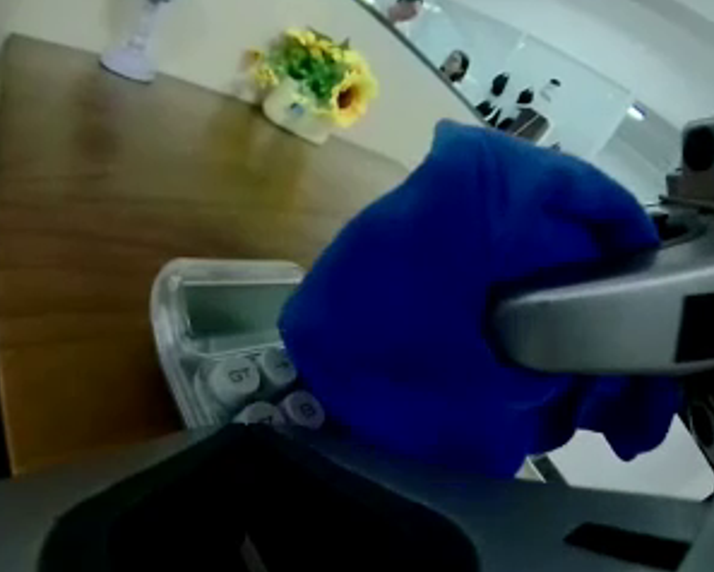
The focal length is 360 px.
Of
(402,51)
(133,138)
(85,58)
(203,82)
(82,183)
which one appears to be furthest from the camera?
(402,51)

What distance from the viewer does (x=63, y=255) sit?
13.3 centimetres

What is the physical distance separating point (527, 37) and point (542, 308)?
4667mm

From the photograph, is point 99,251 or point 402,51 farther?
point 402,51

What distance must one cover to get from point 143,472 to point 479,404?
0.324 feet

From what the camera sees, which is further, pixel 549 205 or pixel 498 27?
pixel 498 27

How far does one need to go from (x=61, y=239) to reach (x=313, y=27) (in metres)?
0.614

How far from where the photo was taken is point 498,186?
0.102m

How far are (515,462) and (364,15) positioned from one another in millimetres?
759

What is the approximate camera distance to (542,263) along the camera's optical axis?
106mm

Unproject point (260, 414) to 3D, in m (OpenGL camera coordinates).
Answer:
(-0.035, -0.050, -0.134)

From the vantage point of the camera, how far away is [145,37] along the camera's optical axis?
339 millimetres

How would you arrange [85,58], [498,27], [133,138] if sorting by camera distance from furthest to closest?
1. [498,27]
2. [85,58]
3. [133,138]

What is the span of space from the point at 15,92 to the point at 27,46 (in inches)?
6.08

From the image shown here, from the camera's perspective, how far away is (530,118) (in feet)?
6.169

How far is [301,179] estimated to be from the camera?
42.1 cm

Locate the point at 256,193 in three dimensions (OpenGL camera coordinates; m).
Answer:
(-0.089, 0.084, -0.313)

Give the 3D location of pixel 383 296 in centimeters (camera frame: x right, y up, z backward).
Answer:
(0.8, -0.3, -11.2)

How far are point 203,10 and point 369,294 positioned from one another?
1.772 ft

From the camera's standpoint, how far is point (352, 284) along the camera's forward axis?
113mm

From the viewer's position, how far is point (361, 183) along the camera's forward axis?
58.0 centimetres

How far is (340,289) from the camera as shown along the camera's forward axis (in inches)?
4.50
